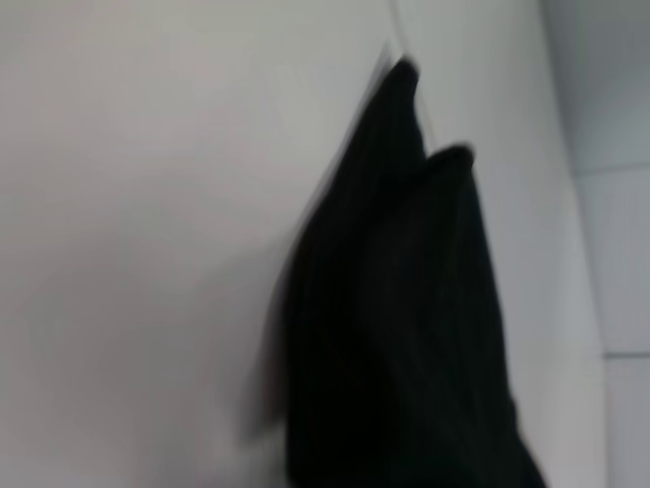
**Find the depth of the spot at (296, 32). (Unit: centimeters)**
21.2 cm

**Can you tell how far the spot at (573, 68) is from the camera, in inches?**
33.7 in

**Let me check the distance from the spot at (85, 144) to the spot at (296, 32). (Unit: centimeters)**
10.9 cm

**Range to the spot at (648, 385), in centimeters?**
105.8 cm

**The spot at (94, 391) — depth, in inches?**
4.8 in

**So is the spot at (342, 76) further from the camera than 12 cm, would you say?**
Yes

